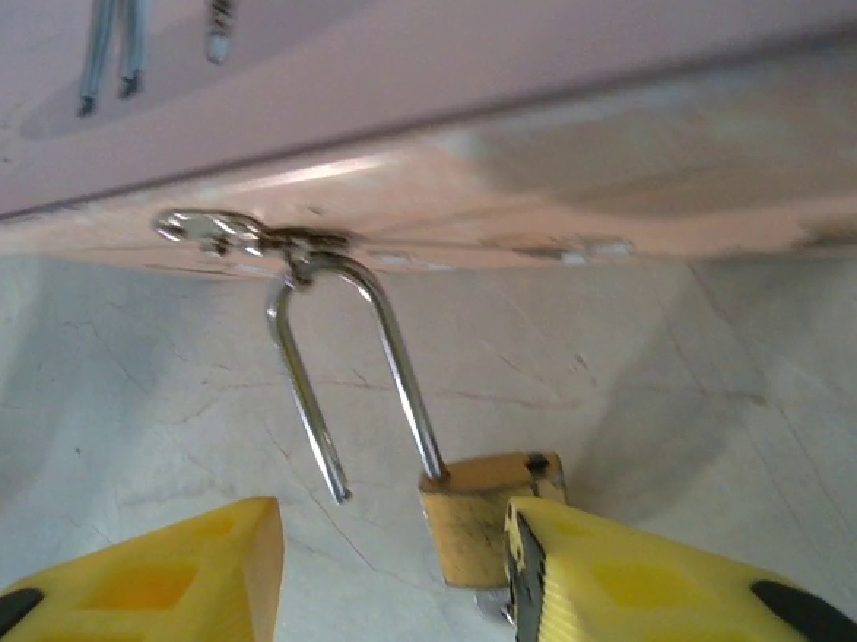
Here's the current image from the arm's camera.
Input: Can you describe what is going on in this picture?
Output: A gripper with two yellow fingers is close to an open padlock that hangs from a metal fitting on a worn pinkish surface. Behind the padlock is a pale grey surface with thin cracks or scratches, and some thin strips show near the top.
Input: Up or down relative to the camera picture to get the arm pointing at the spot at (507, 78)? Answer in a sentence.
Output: Aiming the end effector at the spot at (507, 78) requires, in the camera image, a move up.
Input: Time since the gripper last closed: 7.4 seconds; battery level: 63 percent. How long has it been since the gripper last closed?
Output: It has been 7.4 seconds since the gripper last closed.
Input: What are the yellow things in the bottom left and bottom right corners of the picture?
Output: They are the two fingers of the gripper.
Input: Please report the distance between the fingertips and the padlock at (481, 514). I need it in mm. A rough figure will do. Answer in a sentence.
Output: The gap between the jaw tips and the padlock at (481, 514) is about 31 mm.
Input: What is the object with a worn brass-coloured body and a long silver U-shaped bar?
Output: It is a padlock with its shackle open.
